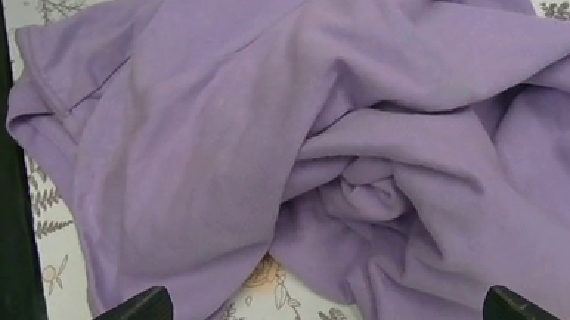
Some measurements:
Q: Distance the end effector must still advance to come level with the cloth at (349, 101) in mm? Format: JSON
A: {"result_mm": 90}
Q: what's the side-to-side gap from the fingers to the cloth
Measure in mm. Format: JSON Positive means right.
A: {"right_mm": 7}
